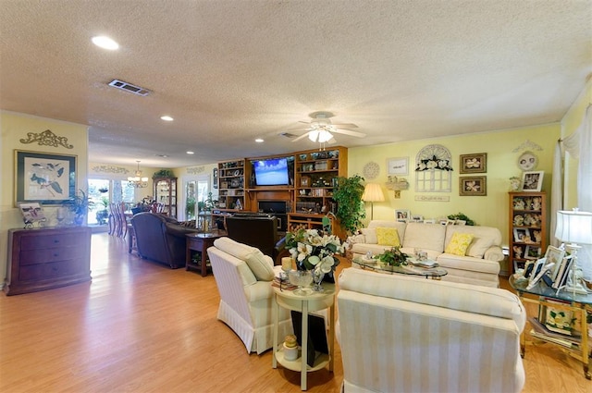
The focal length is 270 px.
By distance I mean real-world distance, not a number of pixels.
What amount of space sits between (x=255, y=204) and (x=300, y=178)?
182 centimetres

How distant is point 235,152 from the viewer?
280 inches

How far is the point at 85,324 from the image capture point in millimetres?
2775

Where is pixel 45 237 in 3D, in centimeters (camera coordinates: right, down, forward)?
(-344, 56, 375)

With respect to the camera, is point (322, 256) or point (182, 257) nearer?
point (322, 256)

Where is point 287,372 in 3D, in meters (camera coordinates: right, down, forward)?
(-0.07, 1.33, 2.07)

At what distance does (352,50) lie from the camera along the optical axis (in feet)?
6.84

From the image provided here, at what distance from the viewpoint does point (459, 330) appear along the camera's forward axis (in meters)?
1.27

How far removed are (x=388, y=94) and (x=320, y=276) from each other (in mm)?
2118

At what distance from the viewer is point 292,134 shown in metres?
4.75

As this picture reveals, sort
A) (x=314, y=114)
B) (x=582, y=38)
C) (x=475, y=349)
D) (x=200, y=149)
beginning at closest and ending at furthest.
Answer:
(x=475, y=349)
(x=582, y=38)
(x=314, y=114)
(x=200, y=149)

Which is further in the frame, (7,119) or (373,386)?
(7,119)

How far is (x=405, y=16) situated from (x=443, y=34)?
383 mm

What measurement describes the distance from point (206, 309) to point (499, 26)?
3665mm

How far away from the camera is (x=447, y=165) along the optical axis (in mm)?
5102

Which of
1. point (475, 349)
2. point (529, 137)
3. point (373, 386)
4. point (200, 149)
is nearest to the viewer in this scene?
point (475, 349)

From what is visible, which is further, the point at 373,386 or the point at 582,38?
the point at 582,38

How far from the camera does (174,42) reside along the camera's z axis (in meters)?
1.97

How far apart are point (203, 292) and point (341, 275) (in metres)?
2.69

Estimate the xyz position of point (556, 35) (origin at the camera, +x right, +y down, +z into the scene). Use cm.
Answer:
(179, -110, 188)

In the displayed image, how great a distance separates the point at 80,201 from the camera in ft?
13.6

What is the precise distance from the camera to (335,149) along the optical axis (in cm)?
622

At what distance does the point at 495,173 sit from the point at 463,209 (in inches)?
30.8
